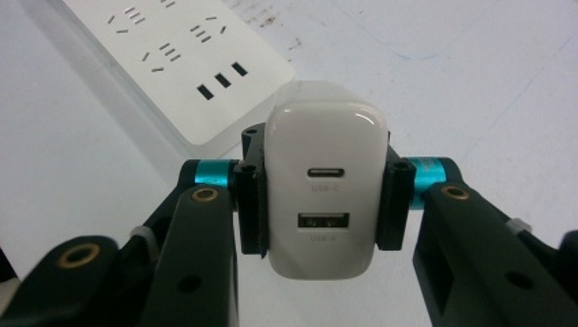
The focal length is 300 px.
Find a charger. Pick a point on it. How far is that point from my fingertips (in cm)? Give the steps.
Where the fingertips would meet: at (312, 180), depth ≈ 11.2 cm
Charger: at (326, 130), depth ≈ 7.9 cm
Forward = object depth − fingertip depth = 7.9 − 11.2 = -3.3 cm
Right of the fingertips ≈ 0.1 cm
Down from the fingertips ≈ -1.5 cm
Distance = √(forward² + right² + down²) = √((-3.3)² + 0.1² + (-1.5)²) = 3.6 cm
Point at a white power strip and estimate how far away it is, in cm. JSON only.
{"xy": [209, 74], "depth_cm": 19.3}
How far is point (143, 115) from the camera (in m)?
0.21
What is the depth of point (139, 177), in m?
0.20
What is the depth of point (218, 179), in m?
0.09
